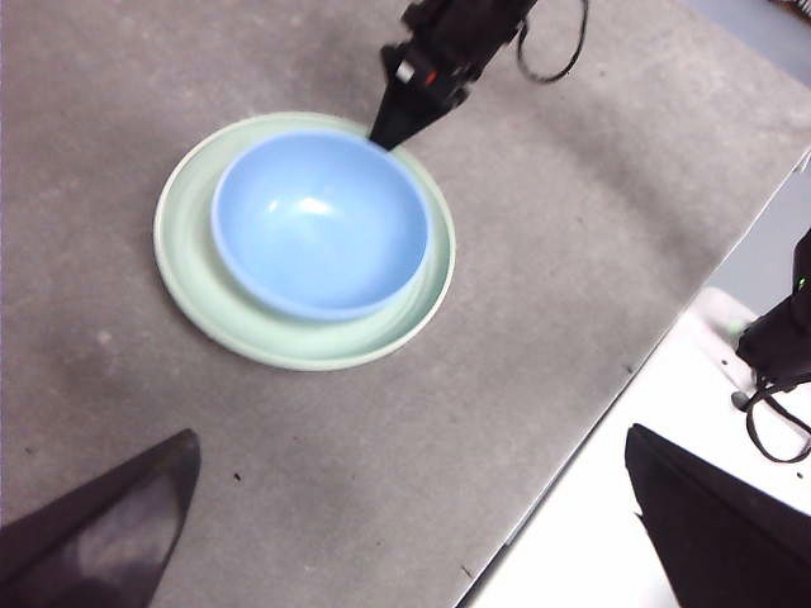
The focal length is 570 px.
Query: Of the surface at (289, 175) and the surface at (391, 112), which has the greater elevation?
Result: It's the surface at (391, 112).
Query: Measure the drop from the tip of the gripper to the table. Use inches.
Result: I'd estimate 10in.
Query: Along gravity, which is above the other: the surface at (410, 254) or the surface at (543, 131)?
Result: The surface at (410, 254) is higher.
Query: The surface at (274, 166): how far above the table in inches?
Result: Its height is 2in.
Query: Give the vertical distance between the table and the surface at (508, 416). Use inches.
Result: It's 0in up.
